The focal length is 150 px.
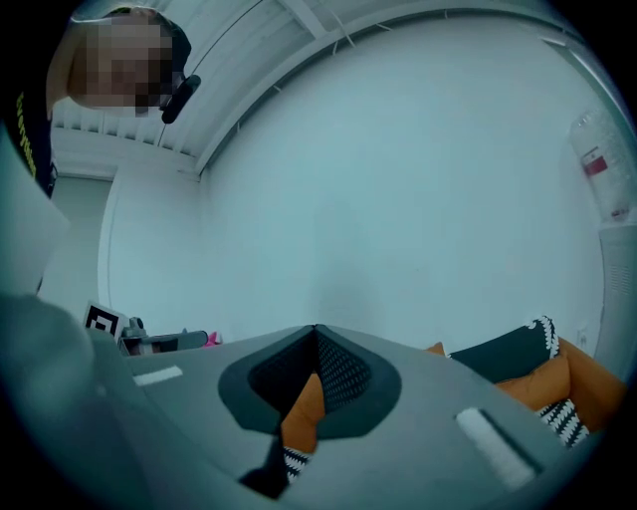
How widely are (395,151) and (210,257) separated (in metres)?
1.648

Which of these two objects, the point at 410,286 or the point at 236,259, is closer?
the point at 410,286

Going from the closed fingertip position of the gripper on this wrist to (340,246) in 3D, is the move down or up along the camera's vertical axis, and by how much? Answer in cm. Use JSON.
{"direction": "up", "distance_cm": 8.5}

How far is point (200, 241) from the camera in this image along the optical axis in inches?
52.08

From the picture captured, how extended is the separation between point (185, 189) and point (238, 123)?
0.928 metres

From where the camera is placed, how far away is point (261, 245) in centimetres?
92.9

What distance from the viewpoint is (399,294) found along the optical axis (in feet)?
1.748

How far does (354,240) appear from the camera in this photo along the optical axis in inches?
24.76

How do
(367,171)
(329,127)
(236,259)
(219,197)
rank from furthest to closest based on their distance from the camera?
1. (219,197)
2. (236,259)
3. (329,127)
4. (367,171)

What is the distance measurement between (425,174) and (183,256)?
185.1 cm

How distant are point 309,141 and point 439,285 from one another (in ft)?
3.143

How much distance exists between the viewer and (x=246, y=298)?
3.282ft

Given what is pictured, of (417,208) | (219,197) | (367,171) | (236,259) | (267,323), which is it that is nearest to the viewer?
(417,208)

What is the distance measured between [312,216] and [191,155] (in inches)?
75.85

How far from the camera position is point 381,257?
571 mm

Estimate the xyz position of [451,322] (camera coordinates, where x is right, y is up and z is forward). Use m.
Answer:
(0.494, -0.256, 0.425)

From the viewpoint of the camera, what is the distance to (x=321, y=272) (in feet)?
2.329

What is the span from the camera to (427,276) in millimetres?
481

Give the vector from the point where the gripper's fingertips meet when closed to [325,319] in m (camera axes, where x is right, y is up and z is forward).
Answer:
(0.040, -0.267, 0.591)

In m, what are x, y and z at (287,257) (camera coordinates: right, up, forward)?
(-0.177, -0.021, 0.819)

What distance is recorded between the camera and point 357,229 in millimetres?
622

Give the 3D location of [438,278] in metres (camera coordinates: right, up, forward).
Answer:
(0.434, -0.090, 0.460)

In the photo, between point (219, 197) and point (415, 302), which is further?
point (219, 197)

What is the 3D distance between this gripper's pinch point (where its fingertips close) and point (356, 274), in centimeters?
54.4

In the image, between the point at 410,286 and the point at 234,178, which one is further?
the point at 234,178

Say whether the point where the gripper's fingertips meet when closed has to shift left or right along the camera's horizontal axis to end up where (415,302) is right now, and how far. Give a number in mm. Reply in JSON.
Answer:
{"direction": "right", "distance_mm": 373}

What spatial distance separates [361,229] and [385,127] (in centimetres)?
49.8
